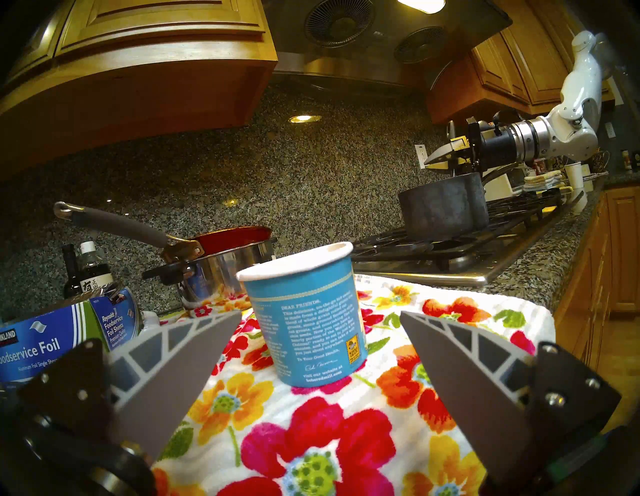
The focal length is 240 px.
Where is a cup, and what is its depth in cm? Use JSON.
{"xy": [305, 319], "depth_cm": 14.5}
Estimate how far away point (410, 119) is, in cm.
103.8
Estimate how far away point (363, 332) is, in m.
0.172
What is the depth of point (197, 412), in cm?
14.7
